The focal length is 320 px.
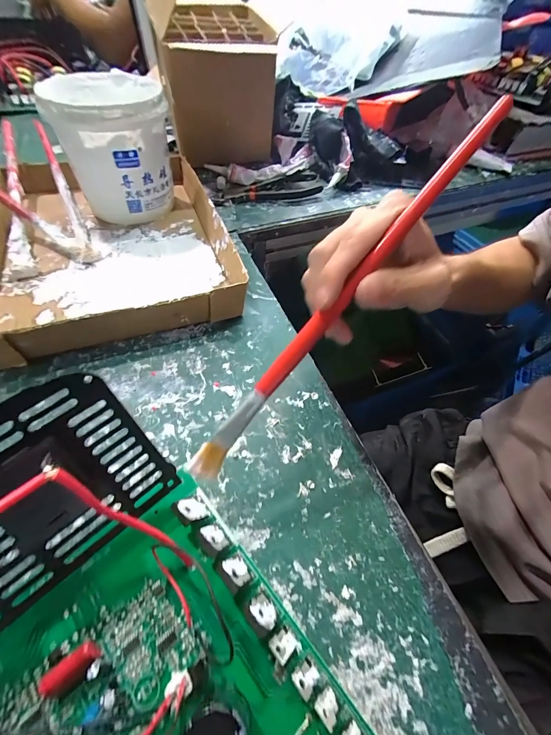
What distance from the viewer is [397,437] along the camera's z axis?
1.477 ft

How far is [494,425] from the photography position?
1.194ft

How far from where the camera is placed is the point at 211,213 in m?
0.375

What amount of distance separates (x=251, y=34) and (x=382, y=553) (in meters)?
0.634

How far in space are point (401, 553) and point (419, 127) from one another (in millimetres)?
680

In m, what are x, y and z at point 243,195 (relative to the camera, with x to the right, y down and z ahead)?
(-0.044, -0.234, 0.433)

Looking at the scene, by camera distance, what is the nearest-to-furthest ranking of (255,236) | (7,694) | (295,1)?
(7,694), (255,236), (295,1)

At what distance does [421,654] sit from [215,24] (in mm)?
674

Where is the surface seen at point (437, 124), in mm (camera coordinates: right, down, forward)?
(271, -407, 535)

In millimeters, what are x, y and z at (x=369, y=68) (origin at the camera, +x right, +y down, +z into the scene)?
(140, -444, 475)

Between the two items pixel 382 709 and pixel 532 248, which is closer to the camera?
pixel 382 709

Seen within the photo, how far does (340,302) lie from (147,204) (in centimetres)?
32.6

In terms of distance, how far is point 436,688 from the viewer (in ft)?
0.530

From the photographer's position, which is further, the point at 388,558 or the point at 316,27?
the point at 316,27

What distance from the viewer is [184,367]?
0.272m

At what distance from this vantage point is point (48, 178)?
0.414 meters

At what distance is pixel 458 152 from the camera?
0.176 m

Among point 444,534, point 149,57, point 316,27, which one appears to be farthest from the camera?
point 149,57

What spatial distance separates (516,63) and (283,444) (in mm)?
850

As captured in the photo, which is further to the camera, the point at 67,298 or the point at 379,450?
the point at 379,450

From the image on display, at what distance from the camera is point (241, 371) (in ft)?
0.896

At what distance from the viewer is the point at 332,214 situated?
17.13 inches

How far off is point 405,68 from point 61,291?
625mm
